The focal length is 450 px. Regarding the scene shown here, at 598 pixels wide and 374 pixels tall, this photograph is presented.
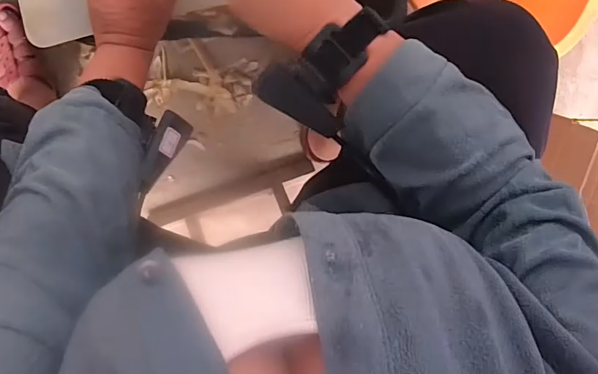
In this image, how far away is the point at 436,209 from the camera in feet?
1.032

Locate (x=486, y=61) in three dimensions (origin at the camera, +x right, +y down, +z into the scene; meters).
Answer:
(0.159, -0.099, 0.344)

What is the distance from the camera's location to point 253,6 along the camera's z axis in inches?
11.57

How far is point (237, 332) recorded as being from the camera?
7.21 inches

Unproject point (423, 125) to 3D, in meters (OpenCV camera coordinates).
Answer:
(0.085, -0.040, 0.295)

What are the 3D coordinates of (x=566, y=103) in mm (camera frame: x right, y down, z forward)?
(689, -192, 988)

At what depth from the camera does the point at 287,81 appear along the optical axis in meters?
0.323

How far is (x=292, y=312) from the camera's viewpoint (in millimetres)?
195

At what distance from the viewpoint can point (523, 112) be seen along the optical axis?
35.1cm

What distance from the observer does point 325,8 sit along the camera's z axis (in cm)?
28.5

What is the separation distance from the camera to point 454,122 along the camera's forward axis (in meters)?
0.292

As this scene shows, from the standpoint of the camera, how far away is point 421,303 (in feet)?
0.658
